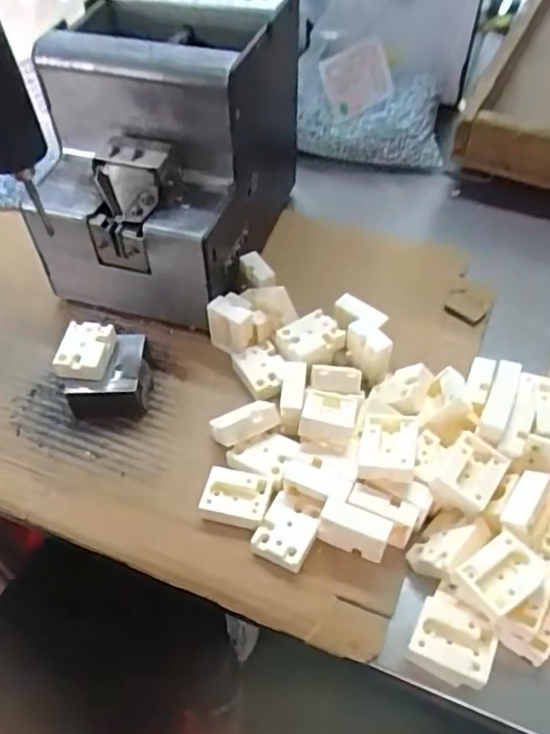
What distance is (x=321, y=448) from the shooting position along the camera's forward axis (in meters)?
0.328

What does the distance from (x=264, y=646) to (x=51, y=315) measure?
736 millimetres

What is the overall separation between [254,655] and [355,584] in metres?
0.749

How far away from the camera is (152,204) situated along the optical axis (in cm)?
37.5

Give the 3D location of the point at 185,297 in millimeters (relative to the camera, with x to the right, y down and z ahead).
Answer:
(-59, -43, 406)

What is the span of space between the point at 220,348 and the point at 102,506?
0.139m

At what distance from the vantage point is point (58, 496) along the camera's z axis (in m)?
0.338

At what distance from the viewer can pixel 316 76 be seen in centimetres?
51.1

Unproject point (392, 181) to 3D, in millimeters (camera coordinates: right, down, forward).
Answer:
(99, -154, 547)

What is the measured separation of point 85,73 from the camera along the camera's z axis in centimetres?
37.6

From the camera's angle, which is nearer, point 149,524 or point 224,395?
point 149,524

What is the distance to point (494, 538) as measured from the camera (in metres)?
0.282

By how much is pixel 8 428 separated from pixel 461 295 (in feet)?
1.055

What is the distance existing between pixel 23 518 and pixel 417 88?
1.523ft

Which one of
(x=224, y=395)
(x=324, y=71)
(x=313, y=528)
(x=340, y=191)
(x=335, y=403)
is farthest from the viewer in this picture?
(x=340, y=191)

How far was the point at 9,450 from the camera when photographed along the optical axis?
36.4 cm

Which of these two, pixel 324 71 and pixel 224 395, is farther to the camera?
pixel 324 71

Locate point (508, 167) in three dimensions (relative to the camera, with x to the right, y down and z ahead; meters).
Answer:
(0.179, -0.149, 0.499)

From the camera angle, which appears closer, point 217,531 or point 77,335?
point 217,531

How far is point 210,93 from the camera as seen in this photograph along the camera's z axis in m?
0.359

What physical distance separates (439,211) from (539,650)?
364 mm

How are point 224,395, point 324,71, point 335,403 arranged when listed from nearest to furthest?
point 335,403, point 224,395, point 324,71

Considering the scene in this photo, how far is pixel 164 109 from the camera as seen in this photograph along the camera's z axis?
1.220ft
